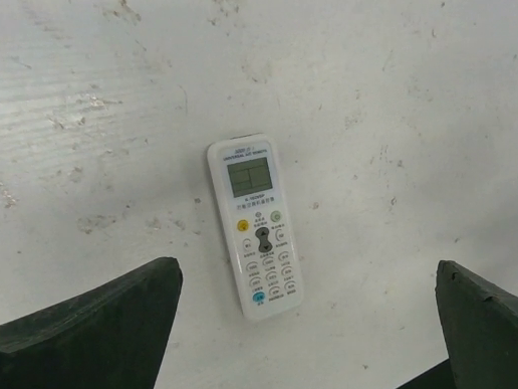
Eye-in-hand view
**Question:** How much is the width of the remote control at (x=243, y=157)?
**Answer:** 4.7 cm

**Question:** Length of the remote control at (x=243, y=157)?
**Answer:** 12.8 cm

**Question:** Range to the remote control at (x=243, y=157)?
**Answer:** 29.5 cm

